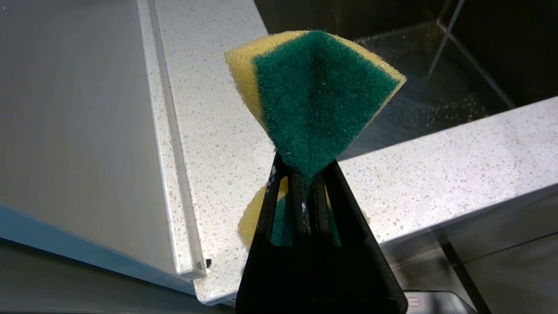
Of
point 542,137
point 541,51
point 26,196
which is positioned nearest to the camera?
point 26,196

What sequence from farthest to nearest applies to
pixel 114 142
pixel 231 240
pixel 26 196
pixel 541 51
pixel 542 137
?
pixel 541 51 → pixel 542 137 → pixel 231 240 → pixel 114 142 → pixel 26 196

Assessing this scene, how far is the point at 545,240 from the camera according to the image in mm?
676

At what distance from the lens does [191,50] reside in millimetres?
439

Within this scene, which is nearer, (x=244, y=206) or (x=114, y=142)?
(x=114, y=142)

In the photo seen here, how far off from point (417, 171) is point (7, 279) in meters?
0.34

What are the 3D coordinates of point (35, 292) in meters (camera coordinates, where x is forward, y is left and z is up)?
(0.142, 0.117, -0.065)

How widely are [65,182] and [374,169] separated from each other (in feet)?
0.92

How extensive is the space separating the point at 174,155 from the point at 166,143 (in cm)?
1.5

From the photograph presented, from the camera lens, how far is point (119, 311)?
211 mm

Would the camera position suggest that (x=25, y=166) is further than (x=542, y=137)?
No

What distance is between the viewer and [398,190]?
321mm

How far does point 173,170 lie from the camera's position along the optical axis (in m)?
0.29

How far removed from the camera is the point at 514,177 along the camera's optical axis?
327 mm

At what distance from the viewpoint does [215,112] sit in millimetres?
380

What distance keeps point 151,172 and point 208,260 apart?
0.10 m

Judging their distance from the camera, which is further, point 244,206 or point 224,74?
point 224,74

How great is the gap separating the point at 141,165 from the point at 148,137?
0.05m

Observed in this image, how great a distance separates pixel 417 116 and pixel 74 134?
566 millimetres

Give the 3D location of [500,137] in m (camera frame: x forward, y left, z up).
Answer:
(0.349, -0.255, 0.023)

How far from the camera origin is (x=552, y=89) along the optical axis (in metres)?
0.53

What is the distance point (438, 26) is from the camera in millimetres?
697

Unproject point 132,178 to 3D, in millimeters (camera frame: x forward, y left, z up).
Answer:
(224, 109, -16)
